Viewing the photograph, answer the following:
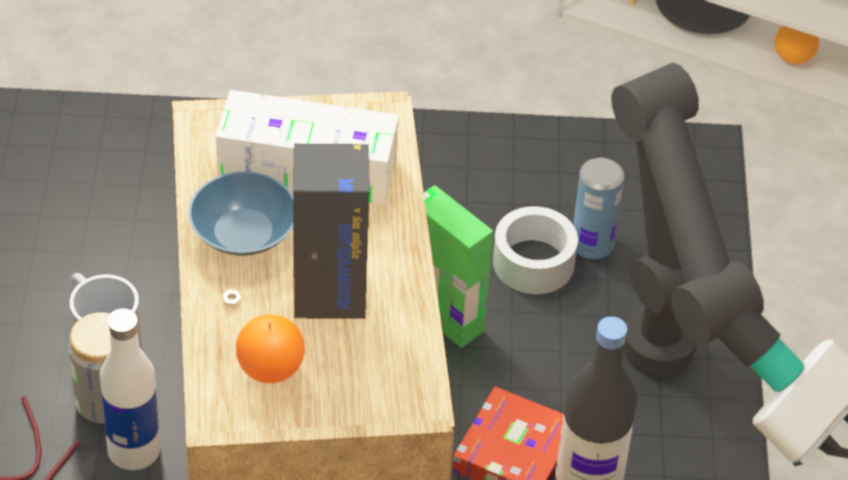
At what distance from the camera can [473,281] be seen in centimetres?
273.5

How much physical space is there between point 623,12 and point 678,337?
1462mm

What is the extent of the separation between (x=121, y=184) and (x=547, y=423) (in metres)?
0.650

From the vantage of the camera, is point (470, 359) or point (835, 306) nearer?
point (470, 359)

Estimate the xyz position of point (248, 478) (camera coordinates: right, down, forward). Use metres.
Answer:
(-0.177, 0.241, 2.376)

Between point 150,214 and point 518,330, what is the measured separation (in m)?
0.487

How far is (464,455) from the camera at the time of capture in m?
2.671

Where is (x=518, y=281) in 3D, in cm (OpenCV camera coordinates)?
(11.5, 5.1, 286.5)

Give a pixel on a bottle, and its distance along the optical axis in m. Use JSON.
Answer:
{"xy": [598, 412], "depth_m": 2.508}

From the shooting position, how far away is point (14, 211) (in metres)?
2.932

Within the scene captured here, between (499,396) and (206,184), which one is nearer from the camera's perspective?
(206,184)

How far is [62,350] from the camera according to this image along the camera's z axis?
109.79 inches

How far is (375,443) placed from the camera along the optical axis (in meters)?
2.353

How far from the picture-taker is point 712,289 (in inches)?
96.79

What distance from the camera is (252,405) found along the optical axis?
236.4 centimetres

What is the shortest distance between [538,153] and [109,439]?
713 millimetres

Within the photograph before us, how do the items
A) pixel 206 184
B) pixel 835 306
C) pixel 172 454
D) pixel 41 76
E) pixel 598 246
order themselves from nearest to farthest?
pixel 206 184
pixel 172 454
pixel 598 246
pixel 835 306
pixel 41 76

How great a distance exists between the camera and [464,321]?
2778 mm
